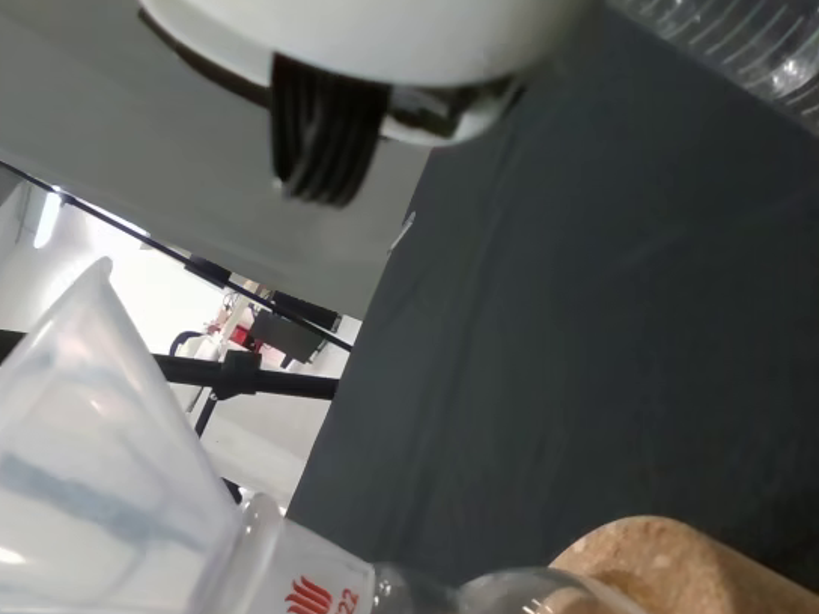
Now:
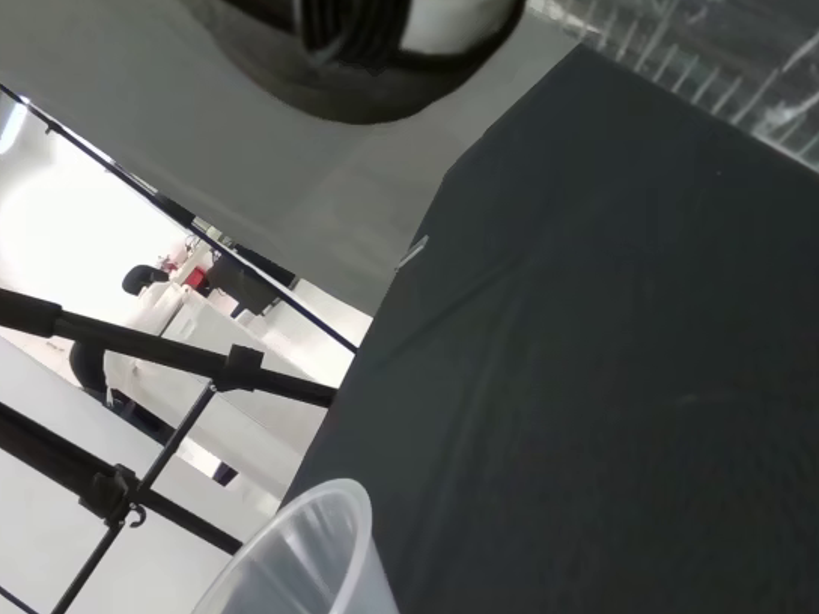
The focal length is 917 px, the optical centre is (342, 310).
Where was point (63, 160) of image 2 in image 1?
[101, 244]
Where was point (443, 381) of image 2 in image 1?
[426, 332]
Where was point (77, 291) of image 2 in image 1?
hidden
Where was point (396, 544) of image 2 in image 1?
[384, 498]
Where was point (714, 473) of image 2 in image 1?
[664, 309]
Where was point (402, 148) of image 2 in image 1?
[408, 159]
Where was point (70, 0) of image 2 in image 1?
[62, 71]
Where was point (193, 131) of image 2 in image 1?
[201, 179]
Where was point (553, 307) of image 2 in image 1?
[518, 223]
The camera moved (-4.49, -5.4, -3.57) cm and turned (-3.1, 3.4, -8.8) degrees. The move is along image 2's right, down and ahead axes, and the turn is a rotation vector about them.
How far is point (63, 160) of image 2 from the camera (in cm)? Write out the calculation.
Match in image 1: (101, 244)
Lens distortion: small
Corrected for the turn = (101, 244) rotated by (3.1, -3.4, 8.8) degrees = (57, 151)
Parallax in y = 151 - 160 = -9 px, too small to triangulate
Depth ≈ 559.9 cm
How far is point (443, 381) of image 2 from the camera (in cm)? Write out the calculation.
Match in image 1: (426, 332)
Lens distortion: small
Corrected for the turn = (426, 332) rotated by (3.1, -3.4, 8.8) degrees = (371, 291)
Parallax in y = 291 - 381 = -90 px
Pixels from centre = 291 - 310 = -19 px
Depth = (focal length · move down - pixels from centre · move ahead) / parallax = (917 · (-5.4) - (-19) · (-3.57)) / (-90) = (-4951.8 - 67.83) / (-90) = -5019.63 / (-90) = 55.8 cm
